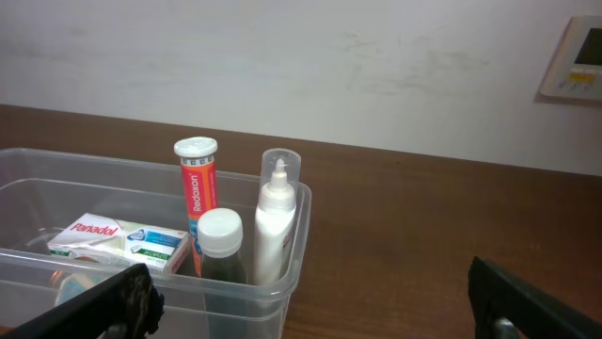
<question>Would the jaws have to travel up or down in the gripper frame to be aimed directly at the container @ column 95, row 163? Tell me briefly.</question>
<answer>Move the gripper down.</answer>
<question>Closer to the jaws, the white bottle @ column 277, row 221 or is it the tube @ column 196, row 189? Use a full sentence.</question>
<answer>Given the white bottle @ column 277, row 221 and the tube @ column 196, row 189, the closer one to the gripper is the white bottle.</answer>
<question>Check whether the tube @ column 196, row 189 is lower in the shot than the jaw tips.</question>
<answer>No.</answer>
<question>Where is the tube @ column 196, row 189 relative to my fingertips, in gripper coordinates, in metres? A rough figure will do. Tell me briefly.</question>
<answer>Shift 0.09 meters left, 0.05 meters down and 0.15 meters forward.</answer>
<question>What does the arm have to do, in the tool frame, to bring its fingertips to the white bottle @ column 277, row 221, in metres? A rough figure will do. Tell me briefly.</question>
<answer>Shift 0.02 meters left, 0.06 meters down and 0.13 meters forward.</answer>
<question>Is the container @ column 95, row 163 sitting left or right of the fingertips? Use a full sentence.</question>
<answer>With the gripper as reference, the container @ column 95, row 163 sits to the left.</answer>
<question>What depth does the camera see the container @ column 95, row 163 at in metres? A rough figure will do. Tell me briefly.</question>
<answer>The container @ column 95, row 163 sits 0.31 meters from the camera.</answer>
